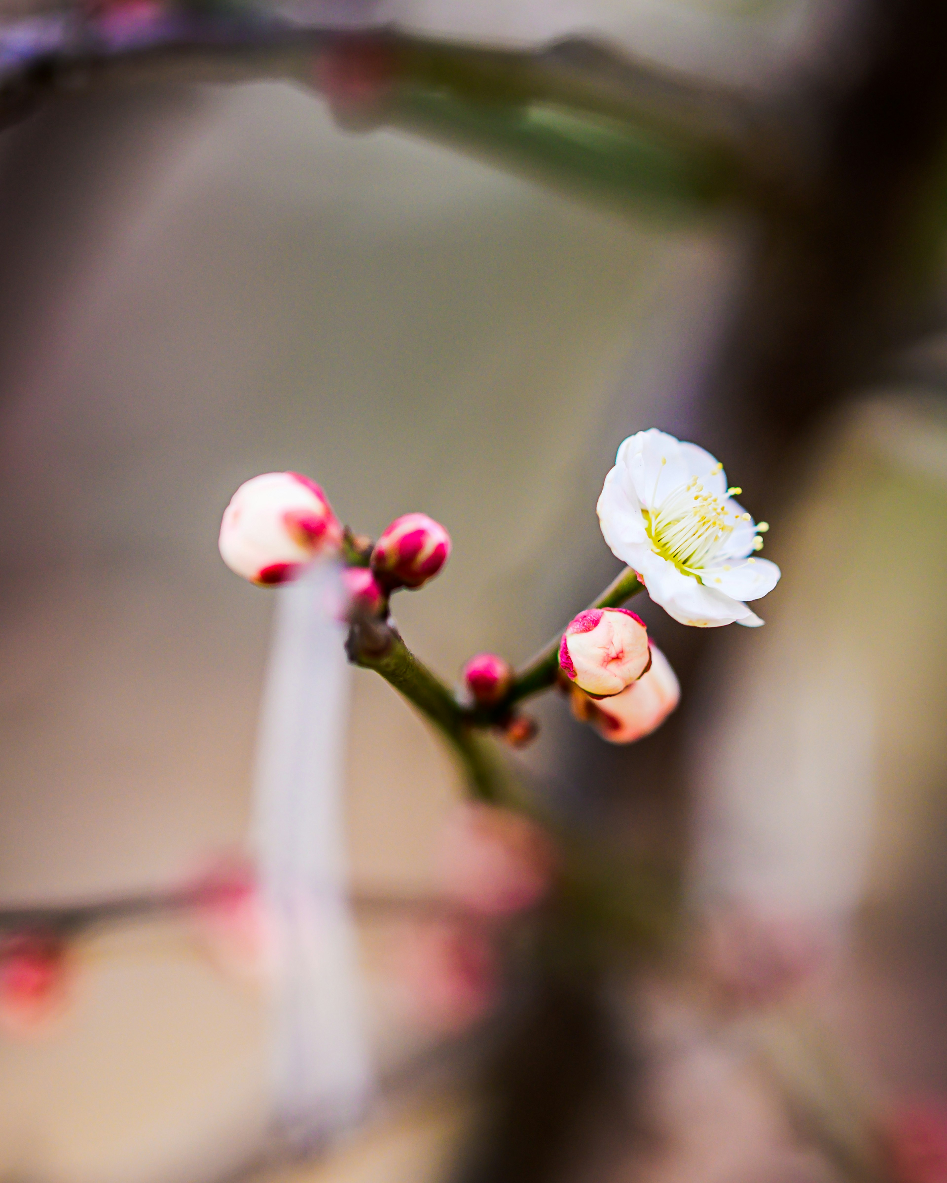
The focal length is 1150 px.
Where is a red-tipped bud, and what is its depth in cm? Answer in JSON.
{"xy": [277, 528], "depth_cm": 11.1}
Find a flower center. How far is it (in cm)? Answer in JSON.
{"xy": [694, 527], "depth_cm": 12.8}
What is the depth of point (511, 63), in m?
0.176
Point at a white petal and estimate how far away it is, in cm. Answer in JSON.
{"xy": [687, 595], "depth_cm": 10.3}
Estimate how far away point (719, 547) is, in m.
0.125
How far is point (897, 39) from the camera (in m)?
0.189
